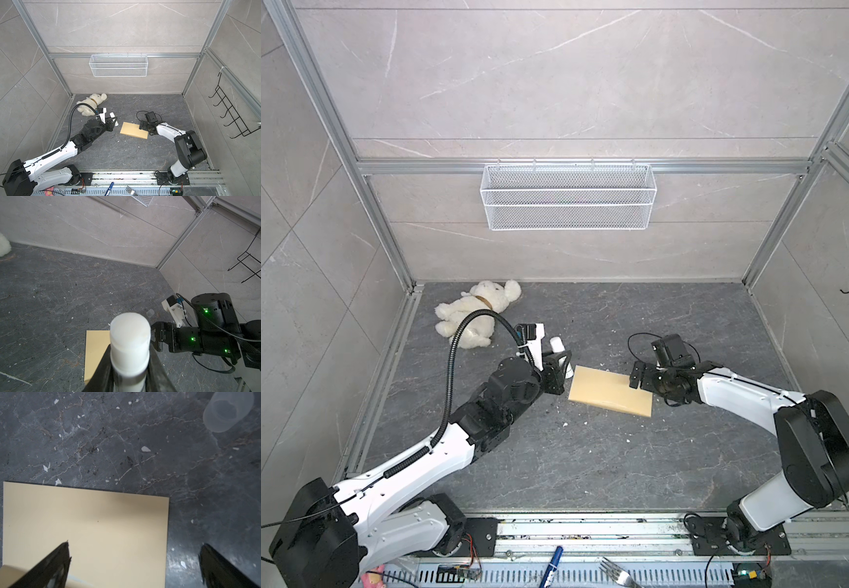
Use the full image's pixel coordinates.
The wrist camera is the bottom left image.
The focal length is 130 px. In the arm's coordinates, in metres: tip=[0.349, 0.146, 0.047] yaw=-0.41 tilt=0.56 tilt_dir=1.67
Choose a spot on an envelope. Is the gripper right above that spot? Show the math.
Envelope: pixel (86, 519)
Spot straight below the gripper: (144, 529)
Offset right in the picture ≈ -0.066 m
Offset up in the picture ≈ 0.004 m
Picture right, in the arm's axes = (cos(yaw), sin(yaw)) = (cos(-0.41), sin(-0.41)) = (0.917, -0.399)
Picture up, in the arm's axes = (-sin(yaw), cos(yaw)) = (0.399, 0.917)
Move = offset right * picture right + offset up * picture up = -0.066 * (0.917, -0.399) + 0.004 * (0.399, 0.917) = (-0.059, 0.030) m
New position = tip + move = (0.349, 0.146) + (-0.059, 0.030) = (0.290, 0.176) m
Length of the move = sqrt((-0.059)^2 + 0.030^2) = 0.066 m
Lined up (within 0.02 m)? 0.066 >= 0.02, so no
